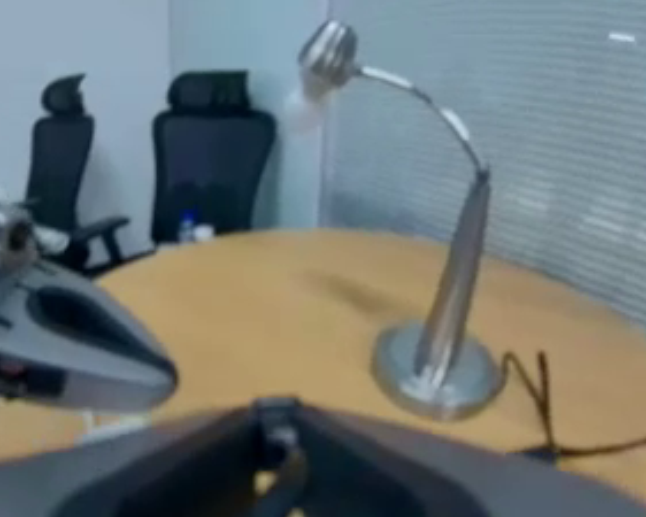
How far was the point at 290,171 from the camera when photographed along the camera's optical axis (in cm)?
119.8

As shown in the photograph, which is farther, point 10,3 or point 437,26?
point 10,3

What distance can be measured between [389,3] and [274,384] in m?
0.916

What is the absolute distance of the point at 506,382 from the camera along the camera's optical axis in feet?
1.341

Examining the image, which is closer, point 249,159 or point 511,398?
point 511,398

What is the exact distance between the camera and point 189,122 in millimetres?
1187

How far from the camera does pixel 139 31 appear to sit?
1448 millimetres

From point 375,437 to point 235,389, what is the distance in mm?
310

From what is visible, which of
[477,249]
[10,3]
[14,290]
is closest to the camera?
[14,290]

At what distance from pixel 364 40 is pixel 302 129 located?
0.671 m

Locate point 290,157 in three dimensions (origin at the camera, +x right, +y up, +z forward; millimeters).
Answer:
(-109, 357, 1178)

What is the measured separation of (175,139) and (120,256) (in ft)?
1.654

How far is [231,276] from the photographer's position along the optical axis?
1.940ft

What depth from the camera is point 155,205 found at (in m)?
1.278

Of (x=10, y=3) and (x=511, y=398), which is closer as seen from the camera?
(x=511, y=398)

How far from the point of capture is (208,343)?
42.6cm

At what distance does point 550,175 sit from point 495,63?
0.267 meters

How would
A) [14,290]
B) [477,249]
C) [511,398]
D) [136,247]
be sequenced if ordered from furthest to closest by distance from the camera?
[136,247] > [511,398] > [477,249] > [14,290]

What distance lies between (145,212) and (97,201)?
0.299 meters

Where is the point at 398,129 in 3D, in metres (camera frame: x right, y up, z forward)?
(0.205, 0.336, 0.875)

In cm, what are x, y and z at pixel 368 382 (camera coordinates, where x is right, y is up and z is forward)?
(5.6, -14.5, 39.6)

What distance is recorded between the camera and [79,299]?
16.8 centimetres

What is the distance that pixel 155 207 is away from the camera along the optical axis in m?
1.280
